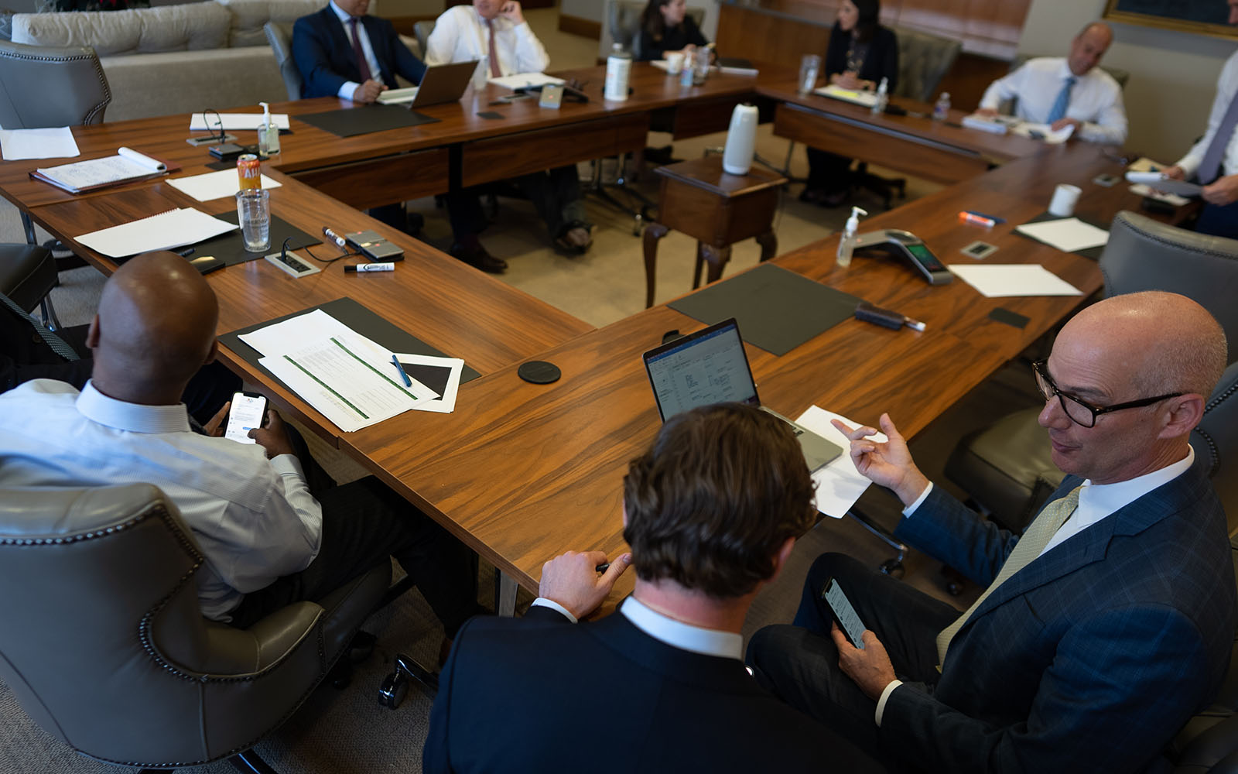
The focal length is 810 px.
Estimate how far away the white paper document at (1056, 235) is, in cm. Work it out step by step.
Edge pixels: (1016, 228), (1108, 237)
Actual size ≈ 35.3 cm
Apparent size = √((1108 − 1016)² + (237 − 228)²) = 92 px
Depth = focal length × actual size / apparent size = 810 × 35.3 / 92 = 310.8 cm
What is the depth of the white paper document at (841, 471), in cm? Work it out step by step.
Edge pixels: (814, 404), (842, 517)
Actual size ≈ 23.1 cm
Apparent size = √((842 − 814)² + (517 − 404)²) = 116 px
Depth = focal length × actual size / apparent size = 810 × 23.1 / 116 = 161.3 cm
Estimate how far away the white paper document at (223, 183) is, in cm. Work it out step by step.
Edge pixels: (166, 179), (281, 185)
Actual size ≈ 36.7 cm
Apparent size = √((281 − 166)² + (185 − 179)²) = 115 px
Depth = focal length × actual size / apparent size = 810 × 36.7 / 115 = 258.5 cm
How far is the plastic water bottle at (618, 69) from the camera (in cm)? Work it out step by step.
Edge pixels: (618, 45), (613, 101)
Actual size ≈ 28.7 cm
Apparent size = √((618 − 613)² + (101 − 45)²) = 56 px
Depth = focal length × actual size / apparent size = 810 × 28.7 / 56 = 415.1 cm
